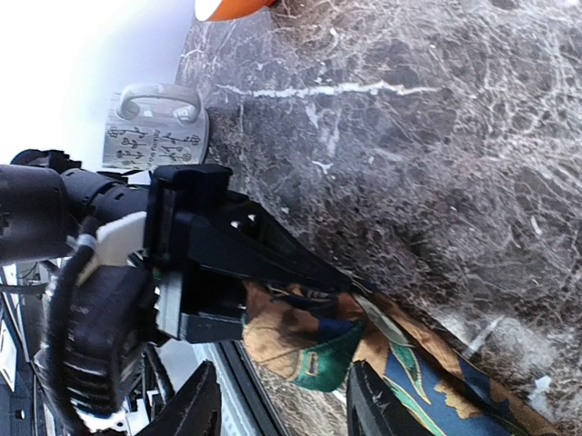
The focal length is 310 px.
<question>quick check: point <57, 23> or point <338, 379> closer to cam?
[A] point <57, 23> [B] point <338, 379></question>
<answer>[B]</answer>
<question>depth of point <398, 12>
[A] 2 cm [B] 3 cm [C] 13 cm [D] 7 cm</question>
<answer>[C]</answer>
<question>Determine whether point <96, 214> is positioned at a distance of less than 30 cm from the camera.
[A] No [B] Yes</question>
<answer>[B]</answer>
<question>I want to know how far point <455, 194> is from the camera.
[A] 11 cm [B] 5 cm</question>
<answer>[A]</answer>
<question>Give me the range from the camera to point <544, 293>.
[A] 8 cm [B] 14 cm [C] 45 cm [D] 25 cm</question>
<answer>[A]</answer>
